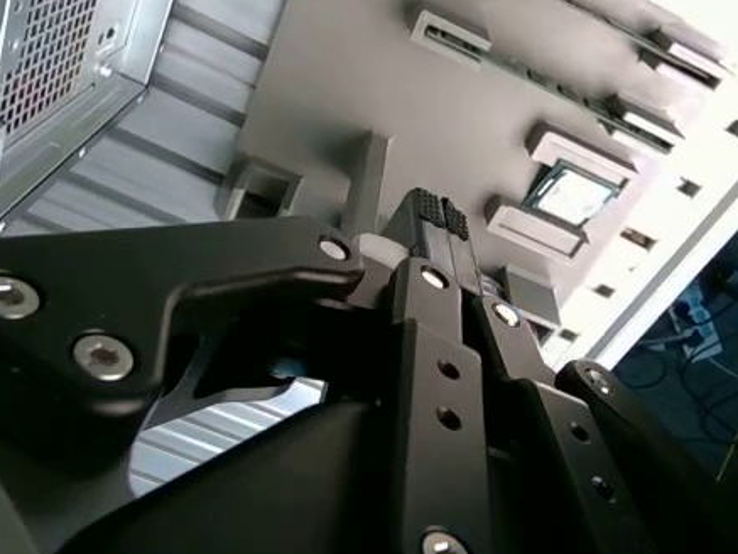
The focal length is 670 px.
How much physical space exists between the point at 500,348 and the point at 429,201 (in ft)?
0.18

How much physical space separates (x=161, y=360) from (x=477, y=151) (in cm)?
30.6

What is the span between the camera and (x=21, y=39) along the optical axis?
7.42 inches

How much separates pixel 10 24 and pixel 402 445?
0.17 metres

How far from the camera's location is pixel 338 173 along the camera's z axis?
374 mm

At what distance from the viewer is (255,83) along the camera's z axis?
356 mm

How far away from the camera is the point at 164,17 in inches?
13.10

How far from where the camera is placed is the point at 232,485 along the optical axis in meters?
0.07

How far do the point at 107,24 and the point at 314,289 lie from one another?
0.25 m

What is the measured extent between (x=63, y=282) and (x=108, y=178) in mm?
340

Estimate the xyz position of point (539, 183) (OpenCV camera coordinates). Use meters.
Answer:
(0.093, -0.051, 0.364)

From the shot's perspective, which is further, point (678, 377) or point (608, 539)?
point (678, 377)

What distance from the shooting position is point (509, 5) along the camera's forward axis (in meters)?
0.32

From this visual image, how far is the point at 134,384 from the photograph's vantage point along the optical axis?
0.234 feet

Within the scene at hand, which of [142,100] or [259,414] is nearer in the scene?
[142,100]

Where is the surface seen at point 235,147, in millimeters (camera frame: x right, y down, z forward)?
(-74, -72, 374)

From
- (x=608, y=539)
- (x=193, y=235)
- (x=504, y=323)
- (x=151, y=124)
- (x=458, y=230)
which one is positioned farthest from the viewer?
(x=151, y=124)

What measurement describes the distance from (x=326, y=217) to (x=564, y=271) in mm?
146

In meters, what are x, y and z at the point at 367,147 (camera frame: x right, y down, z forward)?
(-0.001, -0.067, 0.346)

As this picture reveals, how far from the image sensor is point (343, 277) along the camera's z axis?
115 millimetres

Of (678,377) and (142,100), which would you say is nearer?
(142,100)

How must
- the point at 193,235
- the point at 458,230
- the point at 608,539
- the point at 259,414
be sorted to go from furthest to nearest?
the point at 259,414 → the point at 458,230 → the point at 193,235 → the point at 608,539

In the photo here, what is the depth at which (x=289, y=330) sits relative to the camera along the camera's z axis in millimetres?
112
